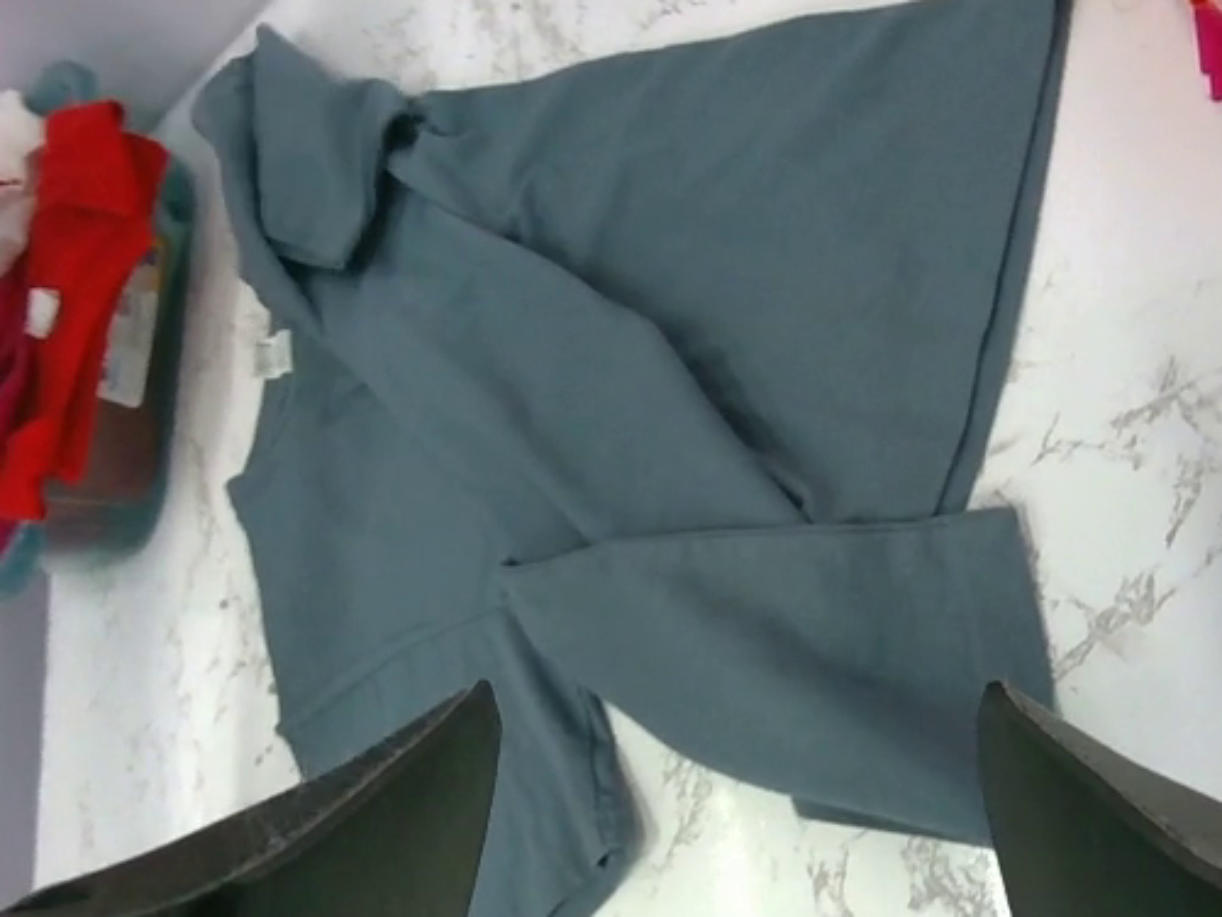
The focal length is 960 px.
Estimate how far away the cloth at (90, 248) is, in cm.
59.6
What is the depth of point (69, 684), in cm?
71.9
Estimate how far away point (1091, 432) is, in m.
0.28
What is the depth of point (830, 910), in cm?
31.5
